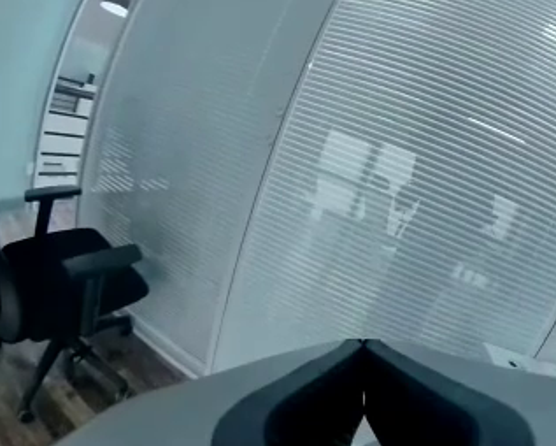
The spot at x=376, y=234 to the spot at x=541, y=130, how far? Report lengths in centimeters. about 62.6 centimeters
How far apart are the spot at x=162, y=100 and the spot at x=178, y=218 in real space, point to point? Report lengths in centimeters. about 51.2 centimeters
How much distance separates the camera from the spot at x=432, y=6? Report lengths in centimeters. about 60.5 centimeters
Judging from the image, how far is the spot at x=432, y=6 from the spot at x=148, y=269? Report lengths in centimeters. about 155.8 centimeters
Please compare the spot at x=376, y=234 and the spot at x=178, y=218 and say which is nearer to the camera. the spot at x=376, y=234
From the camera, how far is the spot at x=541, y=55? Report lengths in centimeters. about 46.7 centimeters
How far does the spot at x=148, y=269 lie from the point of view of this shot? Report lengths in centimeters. about 124.6 centimeters
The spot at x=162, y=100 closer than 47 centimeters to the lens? no
